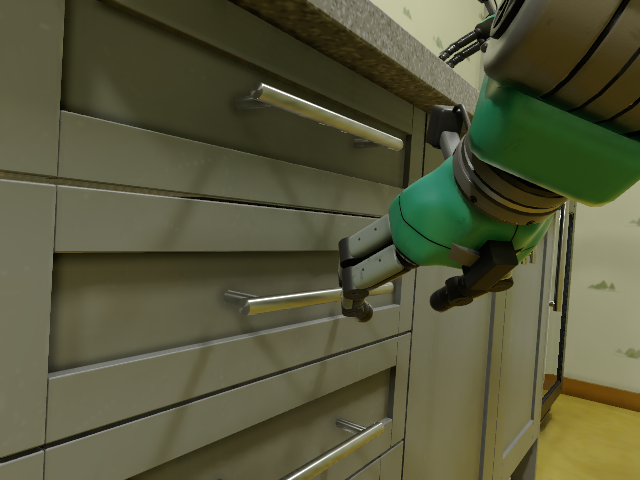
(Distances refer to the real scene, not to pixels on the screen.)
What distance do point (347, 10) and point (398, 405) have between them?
1.501 ft

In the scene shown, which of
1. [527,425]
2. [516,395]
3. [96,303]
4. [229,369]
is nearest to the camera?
[96,303]

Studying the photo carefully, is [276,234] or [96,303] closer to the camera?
[96,303]

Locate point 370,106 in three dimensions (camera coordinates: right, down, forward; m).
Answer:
(0.053, -0.141, 0.489)

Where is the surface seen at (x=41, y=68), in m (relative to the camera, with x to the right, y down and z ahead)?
(-0.142, -0.087, 0.236)

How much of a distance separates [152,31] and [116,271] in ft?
0.50

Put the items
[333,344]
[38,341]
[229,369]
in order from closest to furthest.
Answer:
[38,341]
[229,369]
[333,344]

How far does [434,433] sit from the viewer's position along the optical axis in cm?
71.3

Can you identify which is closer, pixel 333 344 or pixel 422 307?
pixel 333 344

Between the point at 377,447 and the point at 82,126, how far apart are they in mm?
474

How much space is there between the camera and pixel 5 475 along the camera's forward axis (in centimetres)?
23.5

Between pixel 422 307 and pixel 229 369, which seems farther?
pixel 422 307

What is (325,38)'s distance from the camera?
1.297ft

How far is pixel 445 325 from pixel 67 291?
58.0 cm

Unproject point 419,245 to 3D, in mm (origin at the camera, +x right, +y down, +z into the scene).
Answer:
(55, 3, 257)

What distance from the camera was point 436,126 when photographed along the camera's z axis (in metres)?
0.30

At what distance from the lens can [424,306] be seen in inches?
24.91

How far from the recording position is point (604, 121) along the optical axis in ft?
0.57

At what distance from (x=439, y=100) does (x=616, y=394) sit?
2.07 meters

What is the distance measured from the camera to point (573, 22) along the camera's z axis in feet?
0.47

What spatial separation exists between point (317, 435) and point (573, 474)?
4.404 ft

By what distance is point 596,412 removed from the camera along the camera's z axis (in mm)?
1960

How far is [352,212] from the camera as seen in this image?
475 mm
